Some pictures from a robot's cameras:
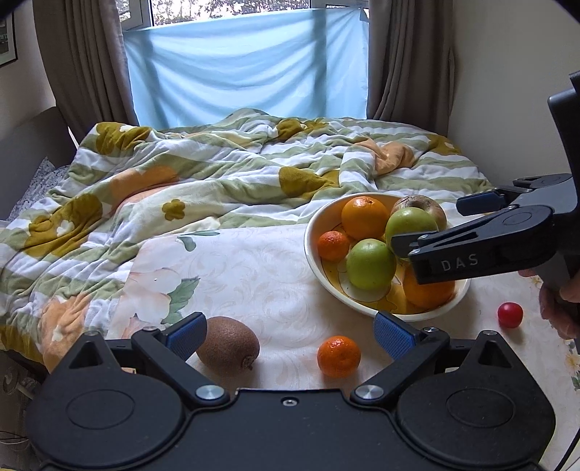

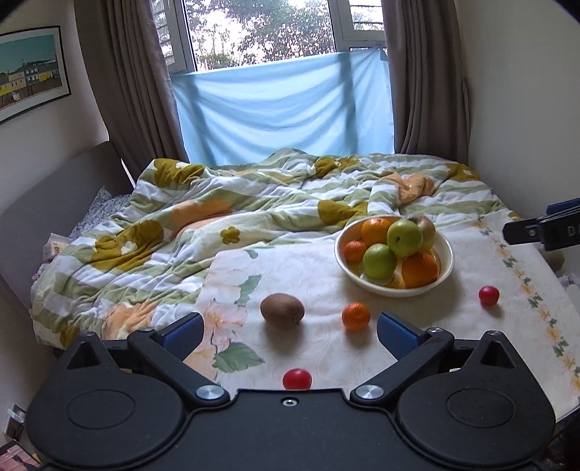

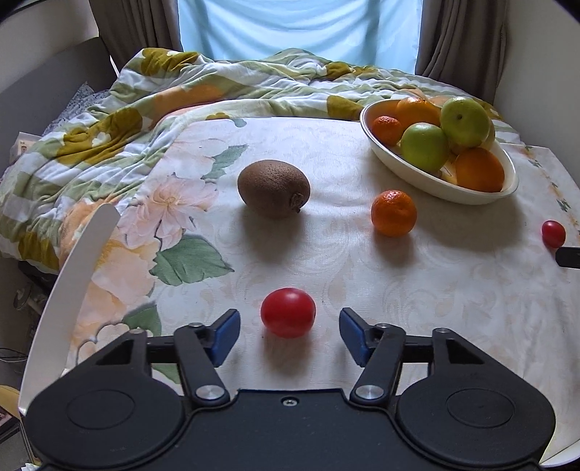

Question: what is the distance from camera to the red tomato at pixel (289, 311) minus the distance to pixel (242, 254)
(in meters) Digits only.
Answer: -0.051

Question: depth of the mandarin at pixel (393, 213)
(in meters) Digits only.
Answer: 0.189

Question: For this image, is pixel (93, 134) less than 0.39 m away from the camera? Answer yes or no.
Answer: no

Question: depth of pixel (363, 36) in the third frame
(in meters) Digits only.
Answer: 1.049

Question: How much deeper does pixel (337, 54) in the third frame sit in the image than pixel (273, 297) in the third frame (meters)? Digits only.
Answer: 0.999

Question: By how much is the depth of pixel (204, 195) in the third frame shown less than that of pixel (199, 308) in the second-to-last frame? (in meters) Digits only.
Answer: 0.164

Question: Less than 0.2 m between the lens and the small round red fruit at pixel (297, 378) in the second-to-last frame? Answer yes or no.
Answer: no

